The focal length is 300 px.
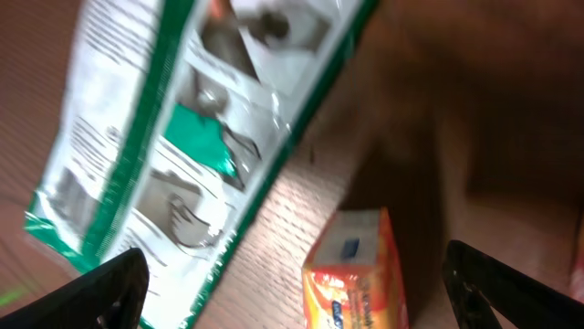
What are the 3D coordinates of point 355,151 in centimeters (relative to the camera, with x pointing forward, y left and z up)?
(12.7, -2.8, 0.5)

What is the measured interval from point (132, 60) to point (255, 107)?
70mm

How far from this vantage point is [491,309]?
82 millimetres

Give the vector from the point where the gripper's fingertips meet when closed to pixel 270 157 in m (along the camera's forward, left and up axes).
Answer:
(0.036, 0.008, 0.037)

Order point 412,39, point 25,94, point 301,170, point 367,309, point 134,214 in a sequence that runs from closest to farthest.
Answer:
1. point 367,309
2. point 412,39
3. point 301,170
4. point 134,214
5. point 25,94

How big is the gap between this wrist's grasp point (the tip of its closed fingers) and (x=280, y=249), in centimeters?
5.7

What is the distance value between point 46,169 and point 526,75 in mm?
275

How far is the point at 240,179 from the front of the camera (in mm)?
137

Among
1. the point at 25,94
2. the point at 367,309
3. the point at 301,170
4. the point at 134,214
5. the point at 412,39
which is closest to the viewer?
the point at 367,309

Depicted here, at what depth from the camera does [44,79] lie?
18.7cm

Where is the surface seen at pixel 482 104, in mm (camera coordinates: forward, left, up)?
(108, -71, 21)

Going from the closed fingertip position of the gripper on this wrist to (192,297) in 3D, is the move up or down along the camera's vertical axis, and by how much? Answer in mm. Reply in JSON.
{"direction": "down", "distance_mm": 39}

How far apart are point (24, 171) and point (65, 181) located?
0.063m

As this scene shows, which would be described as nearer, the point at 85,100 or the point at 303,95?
the point at 303,95

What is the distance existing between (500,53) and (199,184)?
0.134 m

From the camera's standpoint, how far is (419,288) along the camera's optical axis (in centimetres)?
13.0

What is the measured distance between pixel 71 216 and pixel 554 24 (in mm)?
253

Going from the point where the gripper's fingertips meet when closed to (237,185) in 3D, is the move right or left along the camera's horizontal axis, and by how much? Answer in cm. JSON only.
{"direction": "left", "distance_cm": 2.4}

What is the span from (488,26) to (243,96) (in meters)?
0.095

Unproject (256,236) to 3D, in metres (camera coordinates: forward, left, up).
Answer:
(0.154, 0.017, -0.038)

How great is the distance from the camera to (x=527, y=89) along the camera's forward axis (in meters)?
0.102

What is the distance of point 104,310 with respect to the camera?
0.246ft

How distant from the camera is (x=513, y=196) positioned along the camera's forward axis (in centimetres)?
11.0

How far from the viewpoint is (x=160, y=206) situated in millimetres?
156

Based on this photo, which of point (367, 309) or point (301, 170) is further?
point (301, 170)

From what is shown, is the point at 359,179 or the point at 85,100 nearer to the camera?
the point at 359,179

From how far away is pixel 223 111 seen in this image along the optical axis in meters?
0.132
